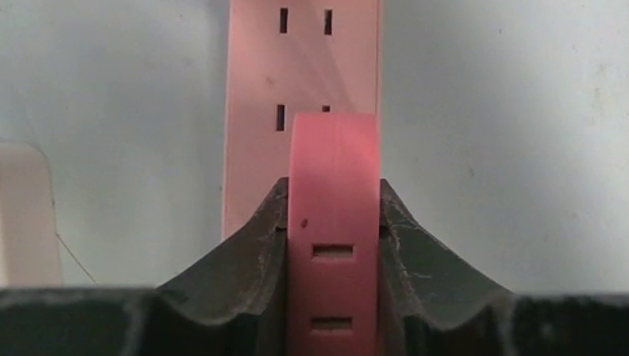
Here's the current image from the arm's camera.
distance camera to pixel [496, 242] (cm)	18.9
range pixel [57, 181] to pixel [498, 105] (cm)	14.8
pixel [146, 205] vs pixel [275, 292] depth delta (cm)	10.2
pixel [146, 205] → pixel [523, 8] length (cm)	14.3
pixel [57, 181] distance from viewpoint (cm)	18.8
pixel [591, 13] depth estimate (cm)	18.7
